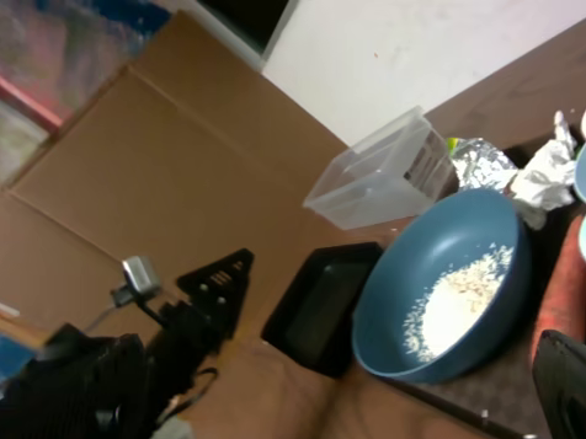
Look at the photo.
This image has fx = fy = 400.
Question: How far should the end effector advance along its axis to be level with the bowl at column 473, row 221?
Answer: 0.291 m or so.

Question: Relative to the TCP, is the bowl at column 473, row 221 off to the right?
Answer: Yes

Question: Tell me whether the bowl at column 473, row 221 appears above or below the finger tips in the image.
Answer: The bowl at column 473, row 221 appears above the finger tips in the image.

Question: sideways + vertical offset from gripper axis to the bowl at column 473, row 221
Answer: You'd move 0.140 m to the right and 0.097 m down.

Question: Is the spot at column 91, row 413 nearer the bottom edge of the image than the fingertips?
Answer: Yes.

